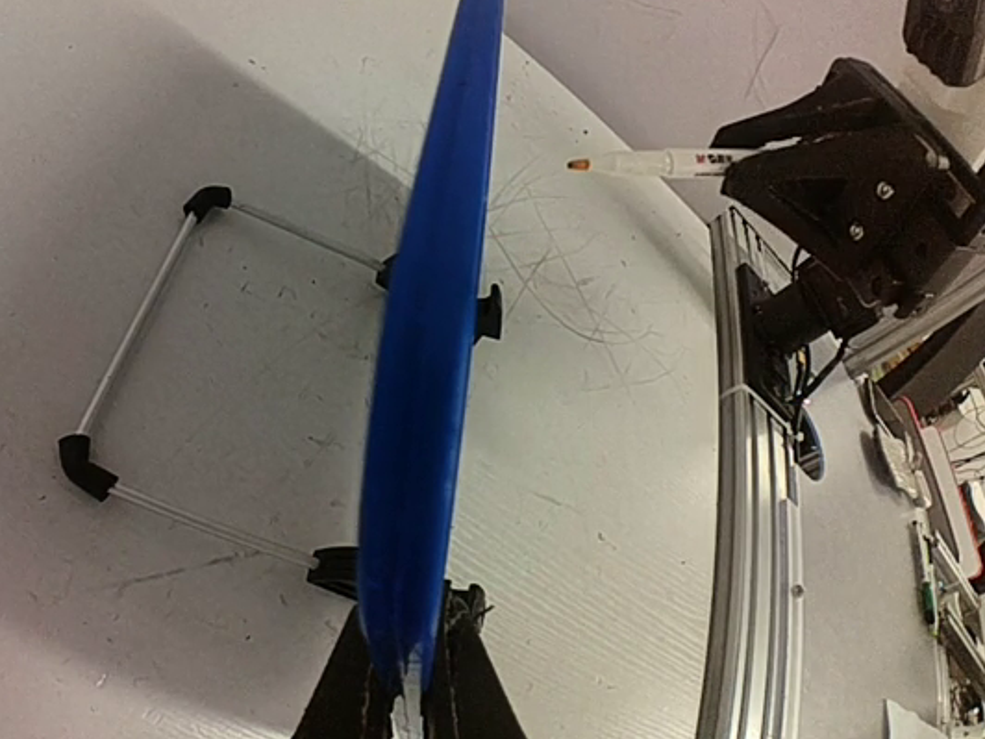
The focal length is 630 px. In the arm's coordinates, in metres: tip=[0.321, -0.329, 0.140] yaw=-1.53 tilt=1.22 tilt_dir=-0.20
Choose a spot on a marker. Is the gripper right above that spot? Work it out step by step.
Marker: at (715, 165)
Where the gripper would land: (200, 673)
Gap right in the image ≈ 0.096 m
Gap up in the image ≈ 0.142 m
Image right, in the arm's axes = (cos(yaw), sin(yaw)) = (cos(-1.53), sin(-1.53)) = (0.041, -0.999)
Image up, in the arm's axes = (-sin(yaw), cos(yaw)) = (0.999, 0.041)
Move = gap right * image right + gap up * image up = 0.096 * (0.041, -0.999) + 0.142 * (0.999, 0.041) = (0.146, -0.090) m
Goal = tip + move = (0.321, -0.329) + (0.146, -0.090) = (0.467, -0.419) m
Length of the move = sqrt(0.146^2 + (-0.090)^2) = 0.172 m
Lined up (within 0.02 m)? 0.172 >= 0.02, so no
